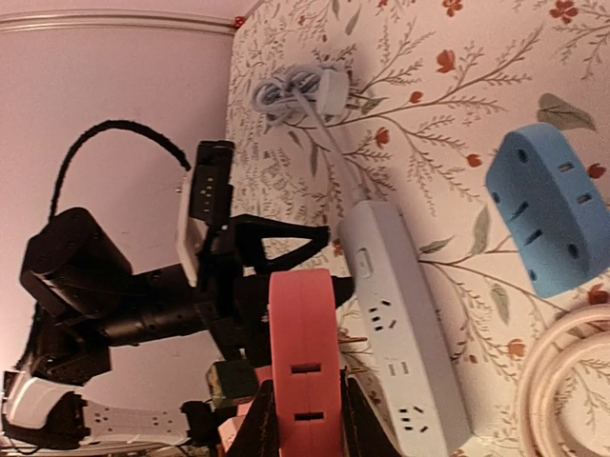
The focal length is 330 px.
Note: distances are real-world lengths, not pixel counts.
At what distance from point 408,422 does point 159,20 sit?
725 millimetres

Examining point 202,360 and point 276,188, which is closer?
point 276,188

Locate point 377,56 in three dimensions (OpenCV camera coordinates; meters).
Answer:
(0.054, -0.129, 0.221)

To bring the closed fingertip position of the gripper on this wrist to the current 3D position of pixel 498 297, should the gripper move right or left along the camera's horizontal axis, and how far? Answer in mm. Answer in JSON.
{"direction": "right", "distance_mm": 101}

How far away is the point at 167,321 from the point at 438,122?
23.0 cm

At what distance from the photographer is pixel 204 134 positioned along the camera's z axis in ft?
2.073

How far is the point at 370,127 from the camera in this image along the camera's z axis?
236 mm

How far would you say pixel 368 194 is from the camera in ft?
0.802

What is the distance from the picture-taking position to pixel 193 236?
0.698 feet

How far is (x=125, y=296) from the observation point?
202mm

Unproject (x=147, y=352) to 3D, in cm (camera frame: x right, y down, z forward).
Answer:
(-37.4, 29.7, 66.3)

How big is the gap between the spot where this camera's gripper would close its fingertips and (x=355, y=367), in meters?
0.193

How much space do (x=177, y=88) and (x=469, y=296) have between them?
0.633 meters

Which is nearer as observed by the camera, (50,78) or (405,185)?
(405,185)

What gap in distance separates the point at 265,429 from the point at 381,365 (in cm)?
14.8

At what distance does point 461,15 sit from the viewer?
0.151 m

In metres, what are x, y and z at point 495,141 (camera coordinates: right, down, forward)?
(0.099, -0.045, 0.148)

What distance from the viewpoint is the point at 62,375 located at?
0.204 metres

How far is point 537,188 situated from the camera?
3.89 inches

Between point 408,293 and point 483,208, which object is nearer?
point 483,208

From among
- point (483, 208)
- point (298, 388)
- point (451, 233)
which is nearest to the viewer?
point (298, 388)

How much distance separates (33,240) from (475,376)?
30.2cm

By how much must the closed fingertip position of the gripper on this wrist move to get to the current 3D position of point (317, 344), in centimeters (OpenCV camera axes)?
(0.1, -2.4, -1.9)

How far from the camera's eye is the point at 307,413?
0.072m

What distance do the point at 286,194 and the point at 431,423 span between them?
0.918 feet

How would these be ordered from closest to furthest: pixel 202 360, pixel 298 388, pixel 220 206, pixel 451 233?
pixel 298 388 → pixel 451 233 → pixel 220 206 → pixel 202 360

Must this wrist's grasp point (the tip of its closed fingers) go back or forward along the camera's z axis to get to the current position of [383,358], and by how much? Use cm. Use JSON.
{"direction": "forward", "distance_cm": 10.0}
